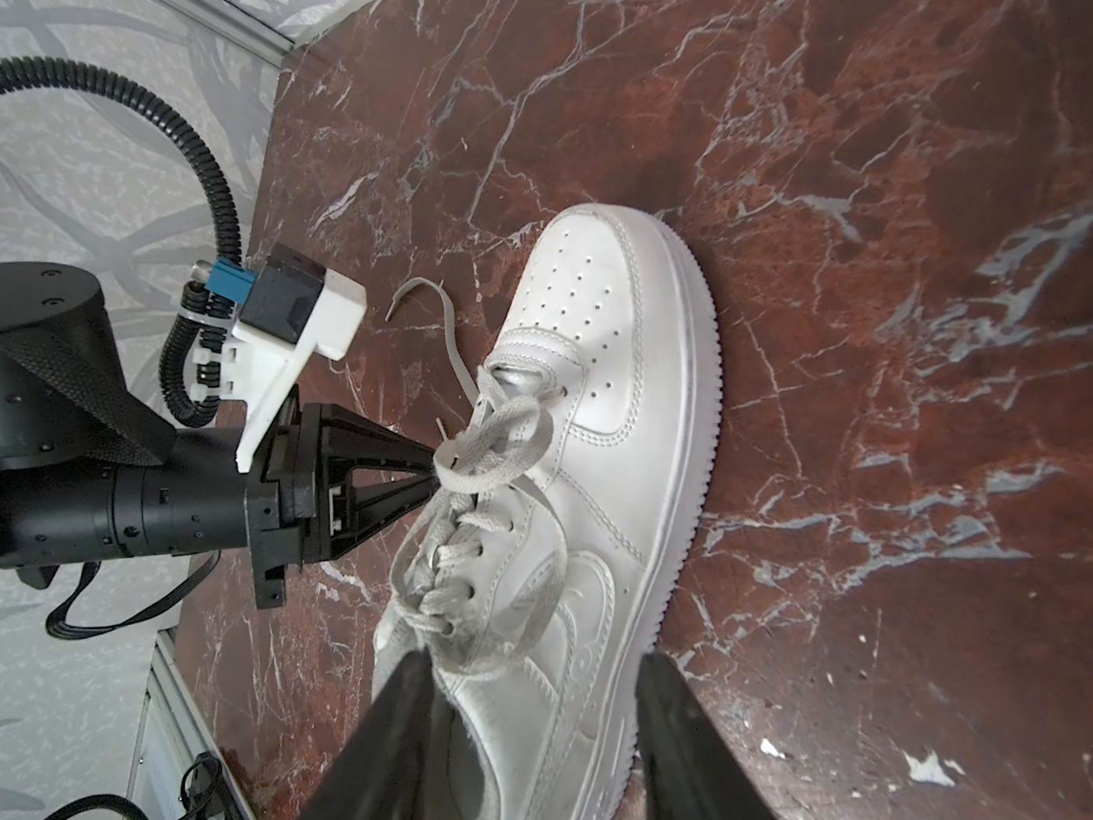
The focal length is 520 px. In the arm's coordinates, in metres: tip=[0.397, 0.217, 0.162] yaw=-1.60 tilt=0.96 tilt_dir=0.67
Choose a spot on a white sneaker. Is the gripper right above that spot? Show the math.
White sneaker: at (543, 551)
Where the gripper would land: (784, 579)
Offset right in the image ≈ -0.062 m
Offset up in the image ≈ 0.011 m
Image right, in the arm's axes = (cos(yaw), sin(yaw)) = (cos(-1.60), sin(-1.60)) = (-0.029, -1.000)
Image up, in the arm's axes = (-sin(yaw), cos(yaw)) = (1.000, -0.029)
Move = offset right × image right + offset up × image up = -0.062 × (-0.029, -1.000) + 0.011 × (1.000, -0.029) = (0.013, 0.062) m
Goal = tip + move = (0.397, 0.217) + (0.013, 0.062) = (0.410, 0.279) m
Distance to move = √(0.013² + 0.062²) = 0.063 m
Lined up (within 0.02 m)? 0.063 ≥ 0.02, so no
